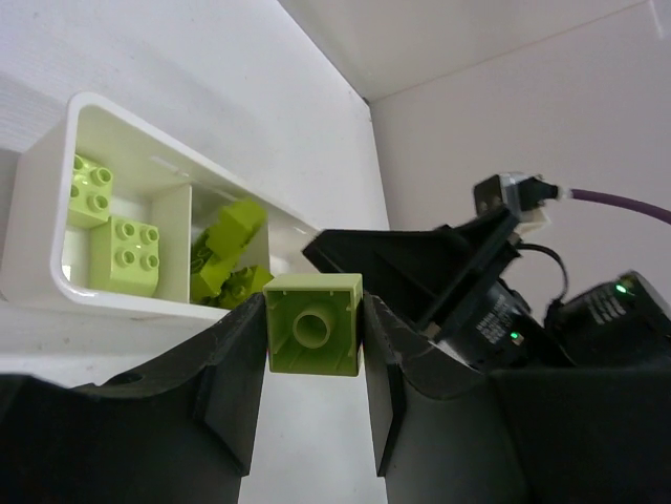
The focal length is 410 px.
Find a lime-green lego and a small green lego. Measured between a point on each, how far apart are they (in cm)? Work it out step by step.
Lime-green lego: pixel (312, 340), depth ≈ 13.8 cm
Small green lego: pixel (91, 179), depth ≈ 21.8 cm
Difference across the image ≈ 14.2 cm
Depth difference = 21.8 − 13.8 = 8.0 cm
Total distance = √(difference across the image² + depth difference²) = √(14.2² + 8.0²) = 16.3 cm
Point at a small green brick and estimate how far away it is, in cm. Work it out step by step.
Position in the image: (241, 219)
Opposite edges: (215, 252), (253, 201)
Apparent size = √((253 − 215)² + (252 − 201)²) = 64 px
Actual size ≈ 4.4 cm
Depth = focal length × actual size / apparent size = 410 × 4.4 / 64 = 28.2 cm
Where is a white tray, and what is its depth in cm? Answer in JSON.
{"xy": [171, 188], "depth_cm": 26.4}
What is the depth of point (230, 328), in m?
0.108
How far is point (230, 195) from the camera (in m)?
0.286
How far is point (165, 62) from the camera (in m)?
0.321
